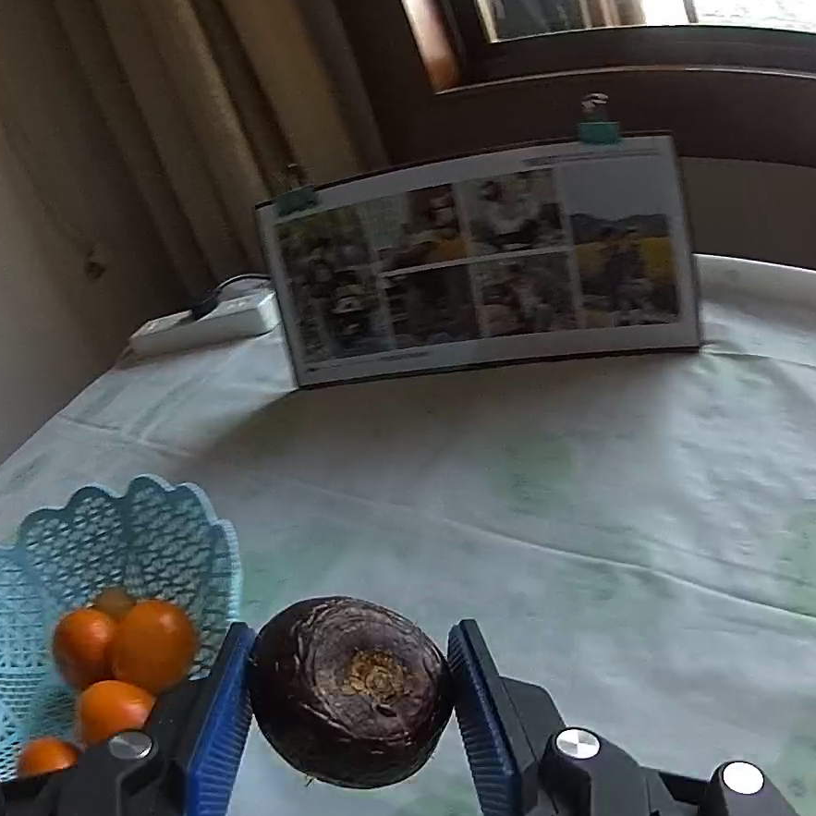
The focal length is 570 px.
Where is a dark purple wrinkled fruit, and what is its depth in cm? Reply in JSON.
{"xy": [348, 691], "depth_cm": 9.8}
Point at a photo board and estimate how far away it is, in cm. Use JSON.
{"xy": [488, 265], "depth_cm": 34.4}
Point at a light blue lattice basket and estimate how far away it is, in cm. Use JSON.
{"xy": [173, 538], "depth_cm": 27.9}
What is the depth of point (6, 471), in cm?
52.6
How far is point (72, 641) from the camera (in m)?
0.234
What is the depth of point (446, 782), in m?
0.179
